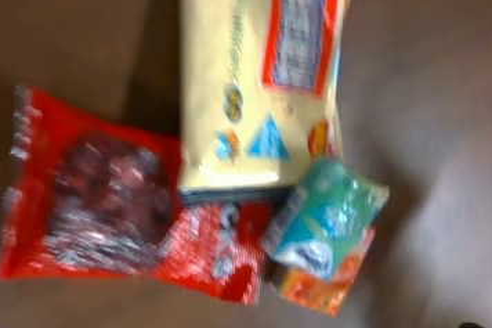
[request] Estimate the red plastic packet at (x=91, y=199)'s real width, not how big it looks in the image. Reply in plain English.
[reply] Side to side, the width of the red plastic packet at (x=91, y=199) is about 9.4 cm.
